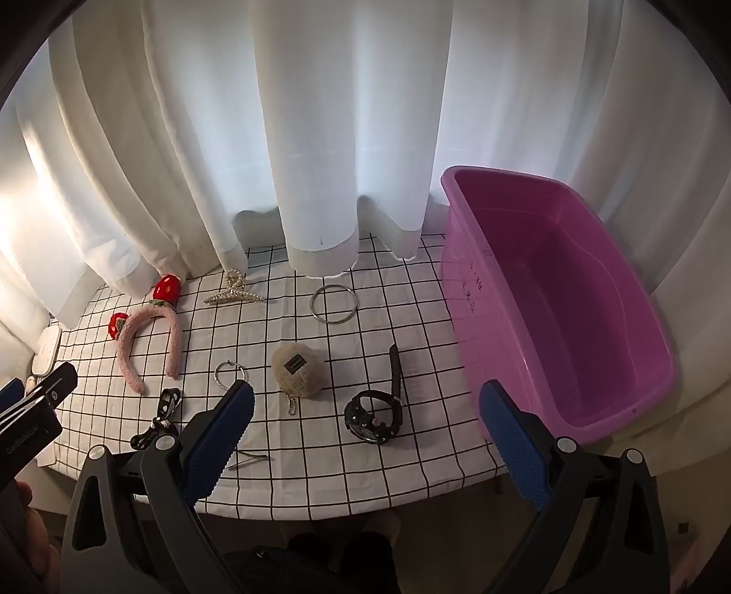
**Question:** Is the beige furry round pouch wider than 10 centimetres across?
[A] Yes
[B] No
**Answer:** [B] No

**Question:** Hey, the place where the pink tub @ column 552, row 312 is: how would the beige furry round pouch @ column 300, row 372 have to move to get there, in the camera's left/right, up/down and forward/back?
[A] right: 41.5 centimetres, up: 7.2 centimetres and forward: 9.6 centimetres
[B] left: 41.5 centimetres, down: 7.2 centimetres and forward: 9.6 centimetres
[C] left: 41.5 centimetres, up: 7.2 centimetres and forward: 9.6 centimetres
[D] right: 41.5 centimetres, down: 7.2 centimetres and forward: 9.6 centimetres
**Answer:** [A] right: 41.5 centimetres, up: 7.2 centimetres and forward: 9.6 centimetres

